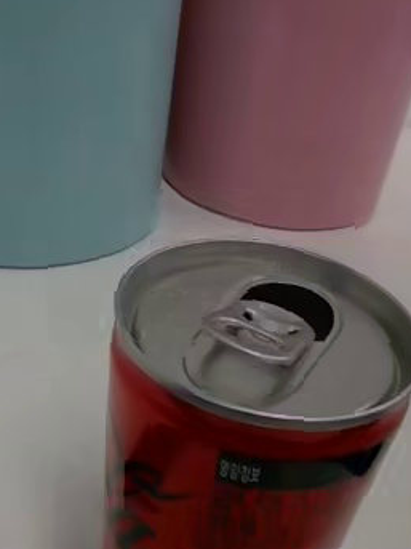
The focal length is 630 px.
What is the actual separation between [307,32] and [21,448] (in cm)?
24.7

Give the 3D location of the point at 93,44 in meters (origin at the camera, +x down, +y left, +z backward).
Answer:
(-0.094, 0.046, -0.273)

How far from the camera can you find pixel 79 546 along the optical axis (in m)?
0.18

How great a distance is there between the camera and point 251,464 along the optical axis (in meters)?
0.09

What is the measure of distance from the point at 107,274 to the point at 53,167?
58 mm

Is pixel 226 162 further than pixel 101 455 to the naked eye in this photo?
Yes

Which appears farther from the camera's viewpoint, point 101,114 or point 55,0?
point 101,114

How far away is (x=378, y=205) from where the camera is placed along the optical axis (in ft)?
1.44

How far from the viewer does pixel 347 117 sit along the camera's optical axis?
0.36 metres

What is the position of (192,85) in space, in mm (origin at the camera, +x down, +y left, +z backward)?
(-106, 7, -370)

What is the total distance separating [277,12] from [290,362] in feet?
0.90

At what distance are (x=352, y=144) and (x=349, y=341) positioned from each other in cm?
28.2

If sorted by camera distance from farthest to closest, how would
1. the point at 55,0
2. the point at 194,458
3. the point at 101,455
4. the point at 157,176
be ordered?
1. the point at 157,176
2. the point at 55,0
3. the point at 101,455
4. the point at 194,458

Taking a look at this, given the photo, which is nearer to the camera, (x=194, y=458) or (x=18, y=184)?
(x=194, y=458)

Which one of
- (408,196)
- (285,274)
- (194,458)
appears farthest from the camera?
(408,196)

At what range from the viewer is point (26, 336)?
0.26 metres

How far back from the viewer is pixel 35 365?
24.9 centimetres

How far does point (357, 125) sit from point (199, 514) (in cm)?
30.7

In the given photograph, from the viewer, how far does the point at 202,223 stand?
0.38m

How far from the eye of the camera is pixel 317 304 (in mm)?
117

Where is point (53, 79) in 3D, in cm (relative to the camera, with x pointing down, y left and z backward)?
(-8.0, 6.3, -27.2)

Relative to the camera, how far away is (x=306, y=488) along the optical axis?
3.62 inches

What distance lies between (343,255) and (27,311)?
18.4 cm
